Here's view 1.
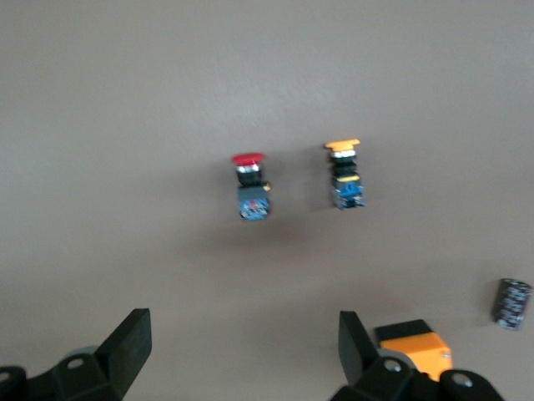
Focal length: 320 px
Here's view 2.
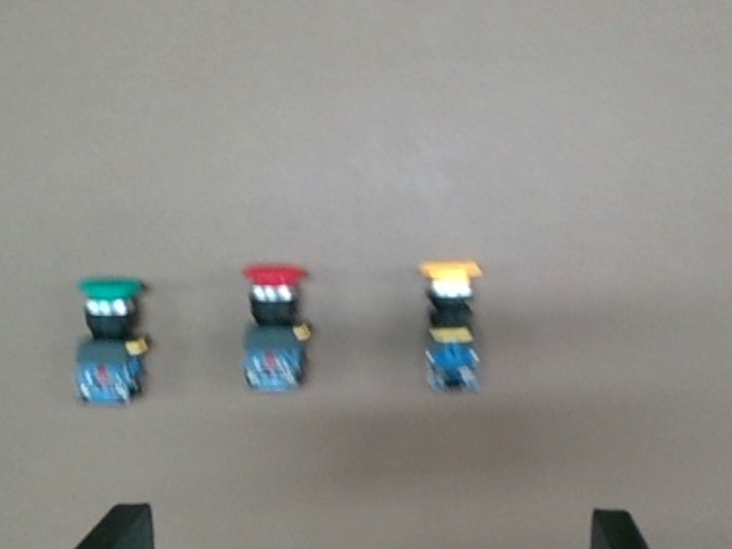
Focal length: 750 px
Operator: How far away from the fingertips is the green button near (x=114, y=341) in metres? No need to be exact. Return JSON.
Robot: {"answer_m": 0.37}
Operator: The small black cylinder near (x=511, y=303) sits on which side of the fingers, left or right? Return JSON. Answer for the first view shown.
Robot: {"answer": "right"}
